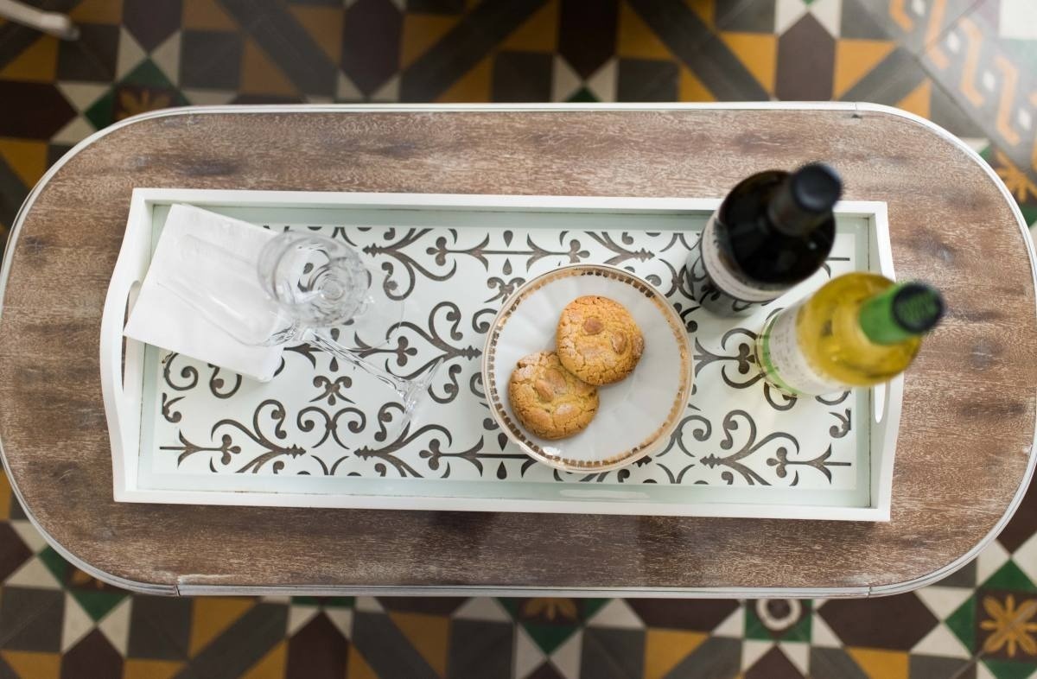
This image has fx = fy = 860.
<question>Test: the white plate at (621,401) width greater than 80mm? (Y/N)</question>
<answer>Y</answer>
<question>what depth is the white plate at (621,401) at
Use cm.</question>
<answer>63cm</answer>
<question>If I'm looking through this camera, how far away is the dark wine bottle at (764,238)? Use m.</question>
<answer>0.52m</answer>
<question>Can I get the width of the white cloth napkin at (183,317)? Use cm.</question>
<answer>13cm</answer>
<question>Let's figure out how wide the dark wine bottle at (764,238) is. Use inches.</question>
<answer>3in</answer>
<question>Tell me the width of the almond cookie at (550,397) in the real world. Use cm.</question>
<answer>7cm</answer>
